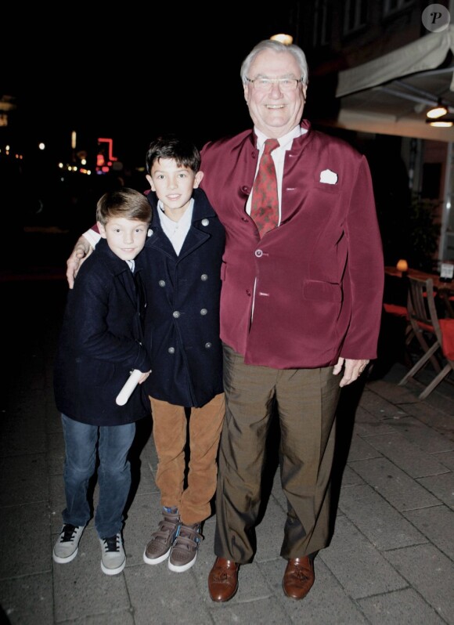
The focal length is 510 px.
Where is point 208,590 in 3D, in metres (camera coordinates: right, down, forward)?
(-0.09, 1.33, 2.46)

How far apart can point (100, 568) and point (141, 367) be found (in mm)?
1078

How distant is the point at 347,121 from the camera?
6297 millimetres

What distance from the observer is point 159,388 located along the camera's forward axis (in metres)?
2.49

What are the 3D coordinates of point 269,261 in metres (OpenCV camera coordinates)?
(0.18, -0.22, 2.21)

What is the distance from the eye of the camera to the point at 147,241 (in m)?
2.40

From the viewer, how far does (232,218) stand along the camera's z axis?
232cm

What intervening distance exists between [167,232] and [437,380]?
3.61 m

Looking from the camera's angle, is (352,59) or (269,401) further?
(352,59)

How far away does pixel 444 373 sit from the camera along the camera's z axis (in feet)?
16.3

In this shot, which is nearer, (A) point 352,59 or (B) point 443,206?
(B) point 443,206

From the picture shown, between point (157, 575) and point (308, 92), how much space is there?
578cm

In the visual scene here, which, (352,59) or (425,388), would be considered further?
(352,59)

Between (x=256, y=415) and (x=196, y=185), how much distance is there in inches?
44.4

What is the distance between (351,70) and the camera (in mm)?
5129

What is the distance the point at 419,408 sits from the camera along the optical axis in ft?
15.7

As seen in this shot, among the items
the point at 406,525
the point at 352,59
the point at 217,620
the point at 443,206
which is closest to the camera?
the point at 217,620

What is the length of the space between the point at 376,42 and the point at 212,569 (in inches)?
459

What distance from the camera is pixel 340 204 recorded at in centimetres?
218

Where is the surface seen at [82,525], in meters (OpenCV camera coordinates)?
(-0.77, 1.14, 2.76)

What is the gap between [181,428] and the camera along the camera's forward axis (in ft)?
8.62

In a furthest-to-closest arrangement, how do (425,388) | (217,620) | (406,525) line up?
(425,388)
(406,525)
(217,620)

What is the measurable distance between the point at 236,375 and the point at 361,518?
1419mm
